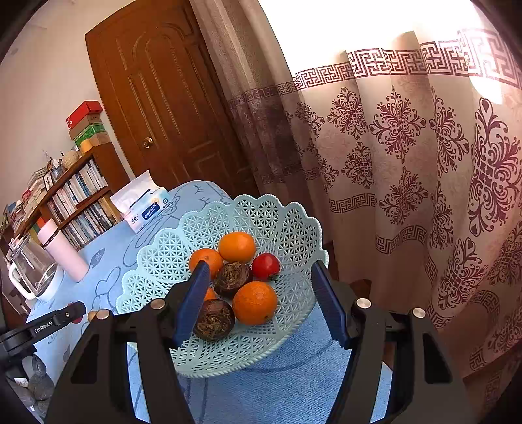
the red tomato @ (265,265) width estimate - 0.028 m
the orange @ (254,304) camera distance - 0.145 m
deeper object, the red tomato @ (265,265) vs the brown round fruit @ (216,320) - The red tomato
